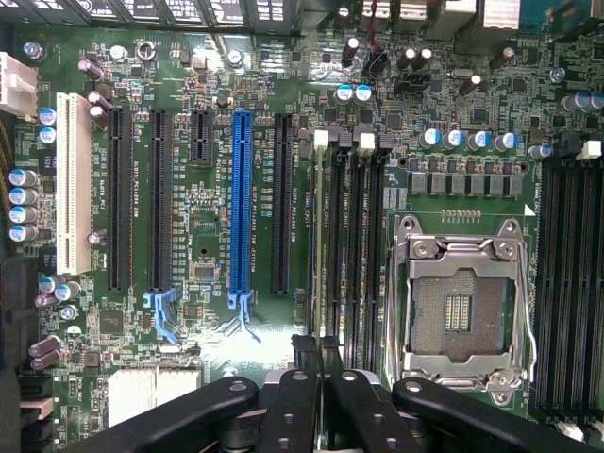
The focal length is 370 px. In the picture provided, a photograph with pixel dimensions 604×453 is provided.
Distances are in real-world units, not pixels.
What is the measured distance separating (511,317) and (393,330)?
0.215 feet

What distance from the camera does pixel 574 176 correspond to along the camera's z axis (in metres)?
0.198

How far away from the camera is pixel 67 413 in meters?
0.195

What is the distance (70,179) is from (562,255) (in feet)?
0.846

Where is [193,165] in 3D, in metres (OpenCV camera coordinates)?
(-0.055, -0.034, 0.192)

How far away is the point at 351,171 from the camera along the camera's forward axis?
19.3 centimetres

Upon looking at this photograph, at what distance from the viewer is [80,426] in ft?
0.641

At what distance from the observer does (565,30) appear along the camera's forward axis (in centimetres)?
19.2

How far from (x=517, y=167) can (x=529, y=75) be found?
0.165 feet

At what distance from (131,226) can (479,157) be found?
0.187 metres

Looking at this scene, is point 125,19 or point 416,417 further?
point 125,19

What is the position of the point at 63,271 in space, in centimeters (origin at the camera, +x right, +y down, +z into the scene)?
(-11.4, 1.9, 17.7)

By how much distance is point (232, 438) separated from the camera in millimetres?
93

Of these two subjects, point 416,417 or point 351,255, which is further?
point 351,255

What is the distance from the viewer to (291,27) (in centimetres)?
18.4

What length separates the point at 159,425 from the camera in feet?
0.267

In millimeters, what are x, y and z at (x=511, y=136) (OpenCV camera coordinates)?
(109, -49, 191)

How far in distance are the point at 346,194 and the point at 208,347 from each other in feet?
0.358

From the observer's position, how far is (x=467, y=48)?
0.194 m

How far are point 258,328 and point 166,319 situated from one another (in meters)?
0.047
